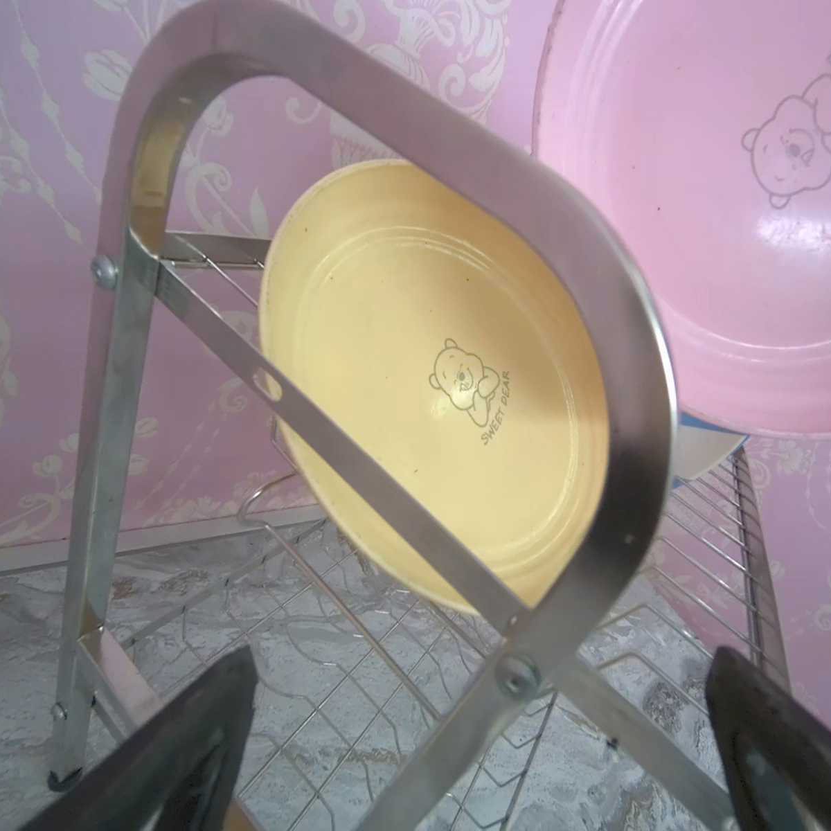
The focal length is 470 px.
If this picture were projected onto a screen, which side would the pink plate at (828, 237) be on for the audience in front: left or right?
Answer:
Right.
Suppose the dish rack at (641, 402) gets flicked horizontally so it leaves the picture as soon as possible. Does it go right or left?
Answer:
Right.
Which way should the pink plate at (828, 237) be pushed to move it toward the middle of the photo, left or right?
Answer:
Left.
